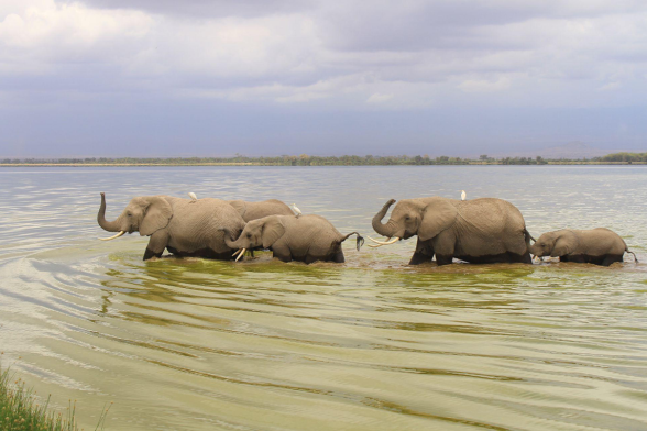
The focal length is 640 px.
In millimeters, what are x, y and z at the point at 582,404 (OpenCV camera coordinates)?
(2489, 1813, 6193)

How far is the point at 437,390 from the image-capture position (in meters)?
6.60

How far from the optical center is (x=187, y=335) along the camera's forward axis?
8775 millimetres

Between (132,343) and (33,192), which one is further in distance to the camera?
(33,192)

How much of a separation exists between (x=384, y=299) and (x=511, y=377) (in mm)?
4417

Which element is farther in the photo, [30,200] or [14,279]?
[30,200]

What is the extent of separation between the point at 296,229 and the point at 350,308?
213 inches

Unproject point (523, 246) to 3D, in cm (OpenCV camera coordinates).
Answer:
(477, 75, 1539)

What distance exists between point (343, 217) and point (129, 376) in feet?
73.4

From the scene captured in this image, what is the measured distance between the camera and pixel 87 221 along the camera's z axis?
27623 mm

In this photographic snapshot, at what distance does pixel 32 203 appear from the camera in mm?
38971

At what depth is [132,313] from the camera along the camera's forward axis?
33.2 feet

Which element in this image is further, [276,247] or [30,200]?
[30,200]

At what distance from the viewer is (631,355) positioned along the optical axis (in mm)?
7613

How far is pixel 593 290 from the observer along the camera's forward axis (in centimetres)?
1190

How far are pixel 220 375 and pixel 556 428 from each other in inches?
138

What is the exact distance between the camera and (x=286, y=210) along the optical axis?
18.4 metres

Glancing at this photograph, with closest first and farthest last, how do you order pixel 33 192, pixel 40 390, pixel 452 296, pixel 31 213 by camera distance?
pixel 40 390 → pixel 452 296 → pixel 31 213 → pixel 33 192

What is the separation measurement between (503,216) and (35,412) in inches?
482

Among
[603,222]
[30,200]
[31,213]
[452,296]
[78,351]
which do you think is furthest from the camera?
[30,200]

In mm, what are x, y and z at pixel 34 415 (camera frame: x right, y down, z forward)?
(-2293, 1586, 5110)

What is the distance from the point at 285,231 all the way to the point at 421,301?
542cm

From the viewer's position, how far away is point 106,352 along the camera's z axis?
7949 mm
